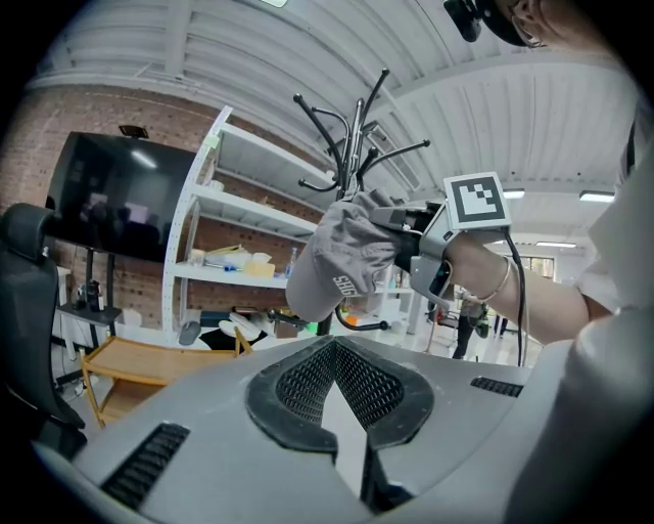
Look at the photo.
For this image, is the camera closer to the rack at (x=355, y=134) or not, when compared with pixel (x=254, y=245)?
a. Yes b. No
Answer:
a
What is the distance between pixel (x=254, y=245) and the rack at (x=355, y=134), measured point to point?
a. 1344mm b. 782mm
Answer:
a
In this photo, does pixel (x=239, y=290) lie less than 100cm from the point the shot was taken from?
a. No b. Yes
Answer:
a
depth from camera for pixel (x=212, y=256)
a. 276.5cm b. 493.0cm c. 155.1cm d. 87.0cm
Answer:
d
